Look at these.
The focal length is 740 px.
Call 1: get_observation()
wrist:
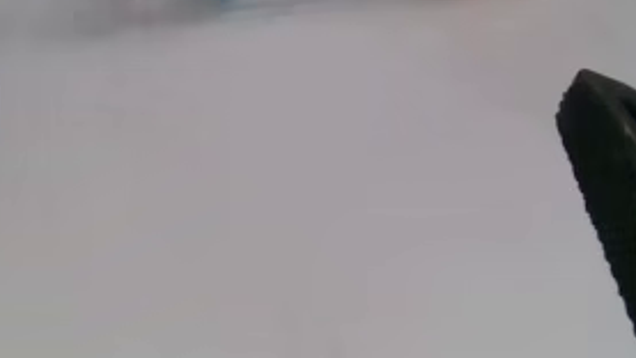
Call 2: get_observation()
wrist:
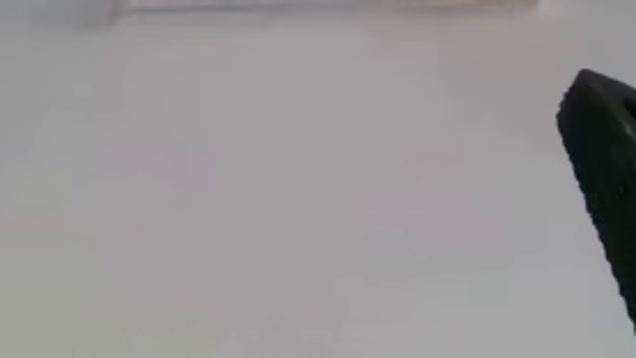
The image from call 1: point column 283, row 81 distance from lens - 36.3 cm.
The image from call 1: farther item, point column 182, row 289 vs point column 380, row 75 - Point column 380, row 75.
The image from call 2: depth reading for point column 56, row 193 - 30.4 cm.
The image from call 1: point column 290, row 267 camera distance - 28.5 cm.
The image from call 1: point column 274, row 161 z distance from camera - 32.5 cm.
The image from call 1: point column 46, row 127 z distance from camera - 34.1 cm.
